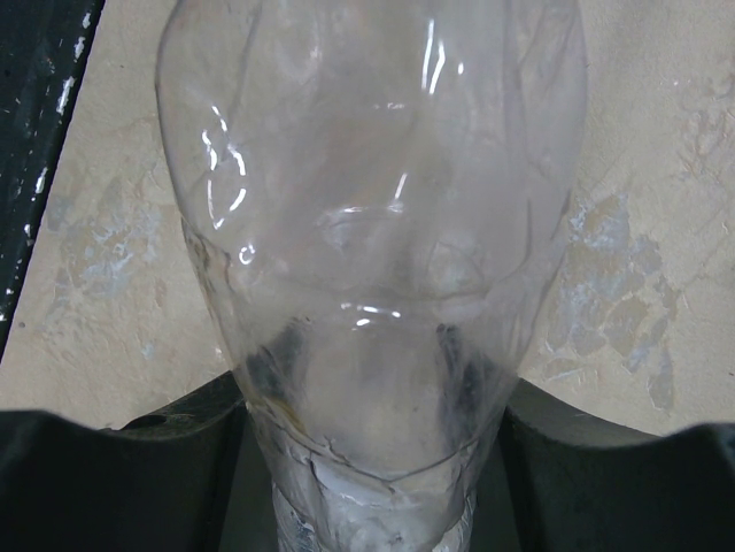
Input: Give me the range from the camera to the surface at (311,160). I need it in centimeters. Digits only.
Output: 22.5
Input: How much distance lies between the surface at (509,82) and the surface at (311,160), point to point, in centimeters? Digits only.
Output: 10.3
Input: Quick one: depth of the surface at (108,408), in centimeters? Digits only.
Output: 23.7
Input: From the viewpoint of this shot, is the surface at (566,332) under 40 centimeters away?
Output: yes
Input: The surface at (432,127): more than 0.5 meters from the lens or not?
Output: no
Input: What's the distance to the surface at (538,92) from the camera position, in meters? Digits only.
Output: 0.216
